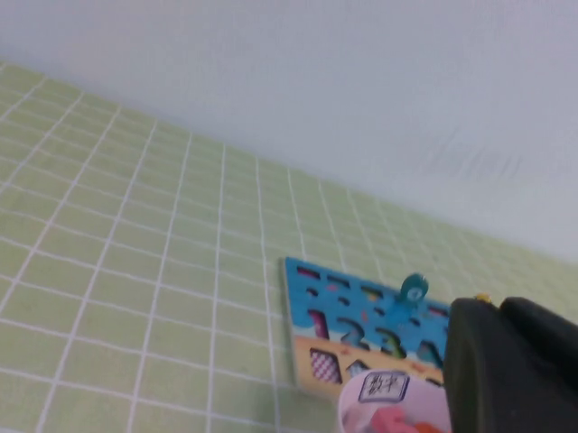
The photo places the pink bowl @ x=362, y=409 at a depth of 0.38 metres.
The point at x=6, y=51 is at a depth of 0.71 metres.
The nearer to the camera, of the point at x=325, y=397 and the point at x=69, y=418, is the point at x=69, y=418.
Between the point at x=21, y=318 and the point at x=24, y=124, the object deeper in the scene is the point at x=24, y=124.
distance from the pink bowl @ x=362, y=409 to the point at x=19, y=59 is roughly 0.62 metres
